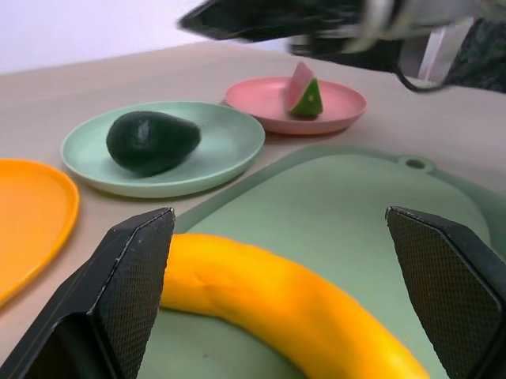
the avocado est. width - 7.0 centimeters.
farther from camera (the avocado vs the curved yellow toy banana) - The avocado.
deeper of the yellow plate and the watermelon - The watermelon.
